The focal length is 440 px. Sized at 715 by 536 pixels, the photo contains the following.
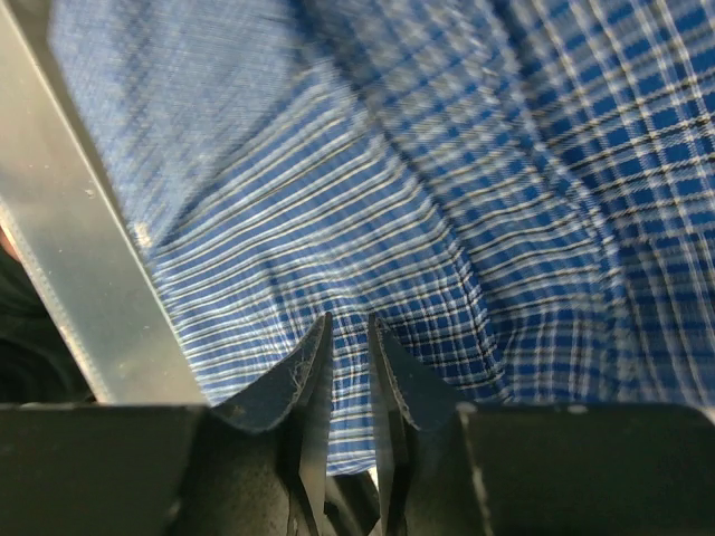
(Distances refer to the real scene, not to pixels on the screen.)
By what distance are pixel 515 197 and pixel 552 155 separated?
1.3 cm

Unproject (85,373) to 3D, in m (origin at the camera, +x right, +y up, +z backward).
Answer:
(-0.407, -0.157, -0.652)

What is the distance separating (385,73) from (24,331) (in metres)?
0.997

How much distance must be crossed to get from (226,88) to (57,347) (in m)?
0.943

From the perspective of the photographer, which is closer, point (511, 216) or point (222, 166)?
point (511, 216)

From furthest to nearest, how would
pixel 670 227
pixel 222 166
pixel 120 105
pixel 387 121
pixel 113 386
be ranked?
pixel 113 386 → pixel 120 105 → pixel 222 166 → pixel 387 121 → pixel 670 227

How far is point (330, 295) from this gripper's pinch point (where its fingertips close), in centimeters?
1.9

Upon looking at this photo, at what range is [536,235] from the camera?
0.374ft

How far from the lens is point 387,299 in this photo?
14.9 cm

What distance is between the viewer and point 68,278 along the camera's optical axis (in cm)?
49.8

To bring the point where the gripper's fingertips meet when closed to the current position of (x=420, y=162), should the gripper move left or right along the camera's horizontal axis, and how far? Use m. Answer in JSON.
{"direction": "right", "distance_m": 0.021}

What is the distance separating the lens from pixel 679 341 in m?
0.106

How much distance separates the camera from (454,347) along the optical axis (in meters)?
0.141

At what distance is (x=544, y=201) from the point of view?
0.357 ft

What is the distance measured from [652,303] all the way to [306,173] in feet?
0.350

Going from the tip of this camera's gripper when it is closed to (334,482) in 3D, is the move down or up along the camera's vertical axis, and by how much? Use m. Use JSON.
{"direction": "down", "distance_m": 0.116}

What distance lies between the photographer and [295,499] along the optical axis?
3.28 inches

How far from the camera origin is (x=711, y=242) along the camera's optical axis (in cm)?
9.8

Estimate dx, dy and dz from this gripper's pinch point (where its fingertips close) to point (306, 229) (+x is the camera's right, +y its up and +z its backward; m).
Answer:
(-0.015, 0.035, -0.006)

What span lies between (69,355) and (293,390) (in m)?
0.996

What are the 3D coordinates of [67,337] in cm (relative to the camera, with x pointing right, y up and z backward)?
(-42.2, -10.1, -63.4)

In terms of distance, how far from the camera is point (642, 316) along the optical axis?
10.9cm

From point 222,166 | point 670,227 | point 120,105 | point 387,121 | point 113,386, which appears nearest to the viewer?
point 670,227

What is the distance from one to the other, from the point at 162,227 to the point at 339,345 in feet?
0.349

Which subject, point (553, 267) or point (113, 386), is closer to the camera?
point (553, 267)

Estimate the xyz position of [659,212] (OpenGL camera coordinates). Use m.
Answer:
(0.071, 0.013, -0.101)

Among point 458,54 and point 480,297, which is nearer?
point 458,54
